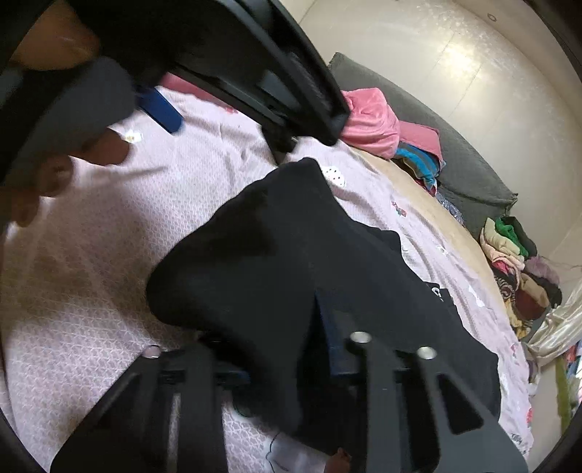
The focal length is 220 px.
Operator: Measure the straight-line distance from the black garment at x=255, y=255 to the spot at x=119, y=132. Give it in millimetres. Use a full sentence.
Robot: distance from the black garment at x=255, y=255 to the spot at x=119, y=132 is roughly 236 mm
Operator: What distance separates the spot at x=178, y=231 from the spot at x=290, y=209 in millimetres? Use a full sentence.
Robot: The 3D distance between the spot at x=178, y=231 and the spot at x=290, y=209 comes to 82 mm.
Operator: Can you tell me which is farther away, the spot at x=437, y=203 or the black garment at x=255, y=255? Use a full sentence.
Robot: Depth comparison of the spot at x=437, y=203 and the black garment at x=255, y=255: the farther is the spot at x=437, y=203.
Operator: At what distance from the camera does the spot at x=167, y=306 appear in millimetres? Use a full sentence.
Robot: The z-distance from the camera to the spot at x=167, y=306 is 85 mm.
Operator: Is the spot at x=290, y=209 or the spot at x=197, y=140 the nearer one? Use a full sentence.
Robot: In the depth comparison of the spot at x=290, y=209 and the spot at x=197, y=140, the closer one is the spot at x=290, y=209.
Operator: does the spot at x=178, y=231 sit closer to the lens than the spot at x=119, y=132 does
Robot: Yes.
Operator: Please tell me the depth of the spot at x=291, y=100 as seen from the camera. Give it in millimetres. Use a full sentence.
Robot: The spot at x=291, y=100 appears at a camera distance of 73 mm.
